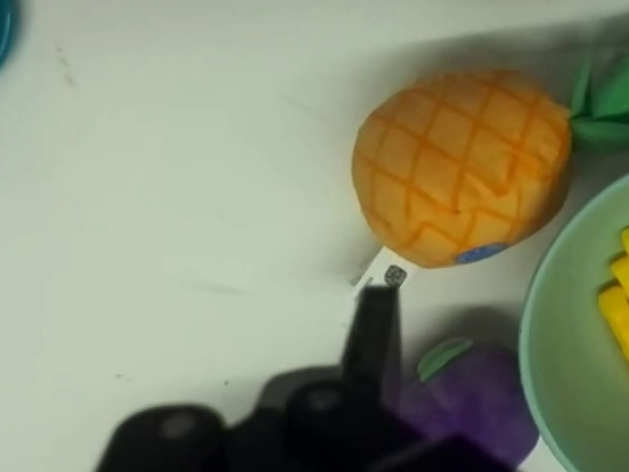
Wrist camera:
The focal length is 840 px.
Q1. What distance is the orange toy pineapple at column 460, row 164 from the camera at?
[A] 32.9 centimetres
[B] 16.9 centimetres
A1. [A] 32.9 centimetres

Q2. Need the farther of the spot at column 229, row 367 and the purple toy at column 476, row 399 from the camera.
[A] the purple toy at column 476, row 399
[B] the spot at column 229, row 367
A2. [B] the spot at column 229, row 367

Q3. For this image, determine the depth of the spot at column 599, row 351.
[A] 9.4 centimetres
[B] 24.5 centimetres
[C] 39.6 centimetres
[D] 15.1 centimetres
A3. [C] 39.6 centimetres

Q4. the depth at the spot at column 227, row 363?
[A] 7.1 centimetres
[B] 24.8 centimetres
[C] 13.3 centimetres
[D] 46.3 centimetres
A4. [D] 46.3 centimetres

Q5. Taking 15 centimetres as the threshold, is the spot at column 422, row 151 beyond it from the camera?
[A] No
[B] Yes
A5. [B] Yes

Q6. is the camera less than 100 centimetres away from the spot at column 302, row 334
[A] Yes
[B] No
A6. [A] Yes

